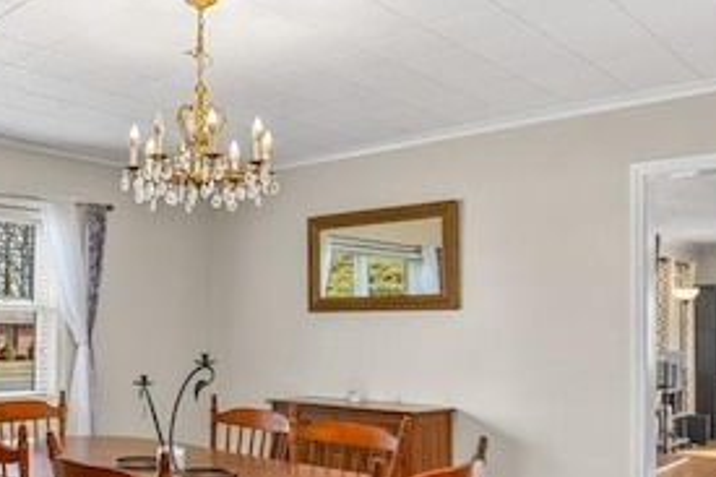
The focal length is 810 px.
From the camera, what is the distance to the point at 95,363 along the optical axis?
17.3 ft

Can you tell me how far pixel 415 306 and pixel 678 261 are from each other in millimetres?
6767

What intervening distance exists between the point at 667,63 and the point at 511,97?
73 cm

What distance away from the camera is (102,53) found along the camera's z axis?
3.46 m

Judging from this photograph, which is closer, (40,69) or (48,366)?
(40,69)

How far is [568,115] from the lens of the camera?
186 inches

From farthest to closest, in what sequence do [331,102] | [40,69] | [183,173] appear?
[331,102], [40,69], [183,173]

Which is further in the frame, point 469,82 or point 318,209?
point 318,209

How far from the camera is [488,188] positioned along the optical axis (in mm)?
4984

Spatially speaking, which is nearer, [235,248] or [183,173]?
[183,173]

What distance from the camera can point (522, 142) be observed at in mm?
4885

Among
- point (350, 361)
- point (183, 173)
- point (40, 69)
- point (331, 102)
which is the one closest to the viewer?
point (183, 173)

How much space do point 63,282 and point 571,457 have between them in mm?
3220

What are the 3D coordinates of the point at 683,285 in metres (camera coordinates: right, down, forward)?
(3.93, 0.65, 10.96)

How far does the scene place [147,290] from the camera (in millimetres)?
5691

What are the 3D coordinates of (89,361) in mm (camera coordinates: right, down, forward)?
(-1782, 806, 5146)

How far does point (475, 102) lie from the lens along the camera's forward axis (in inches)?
178

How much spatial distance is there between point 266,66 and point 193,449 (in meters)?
1.75

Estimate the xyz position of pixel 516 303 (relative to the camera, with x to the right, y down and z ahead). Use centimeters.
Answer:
(87, 39, 481)

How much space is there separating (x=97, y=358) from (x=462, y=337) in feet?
7.87

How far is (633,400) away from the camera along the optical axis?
4.36 meters

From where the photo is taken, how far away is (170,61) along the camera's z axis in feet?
11.8

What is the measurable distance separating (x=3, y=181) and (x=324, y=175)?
6.98ft
